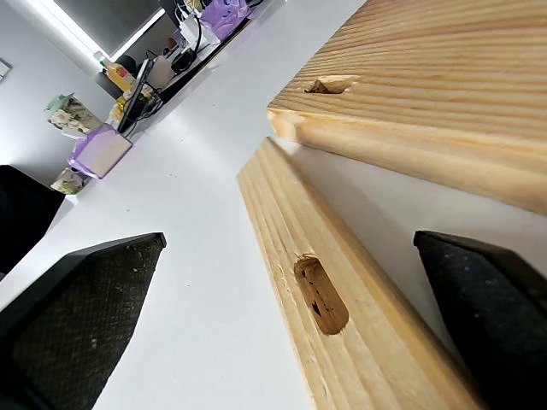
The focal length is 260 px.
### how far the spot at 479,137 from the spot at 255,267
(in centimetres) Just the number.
10.7

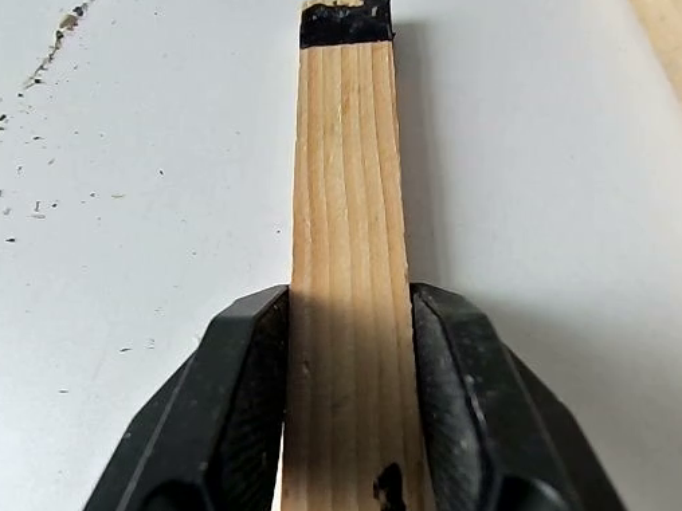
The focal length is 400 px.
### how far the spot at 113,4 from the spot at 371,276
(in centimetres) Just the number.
15.4

